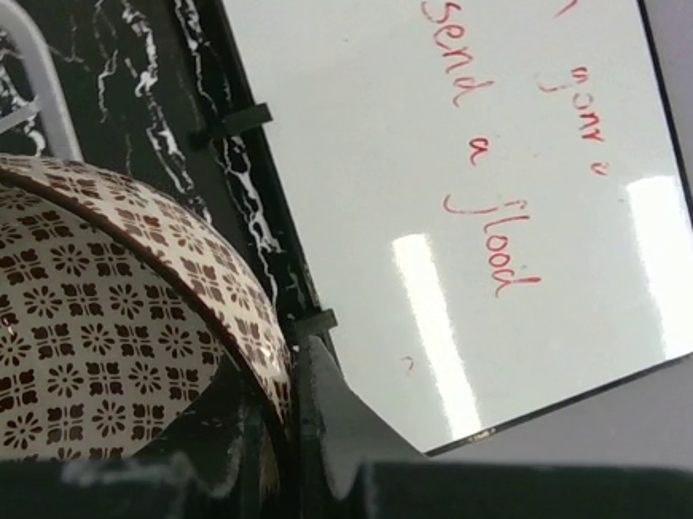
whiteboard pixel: (411, 152)
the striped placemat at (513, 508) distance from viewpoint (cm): not in the image
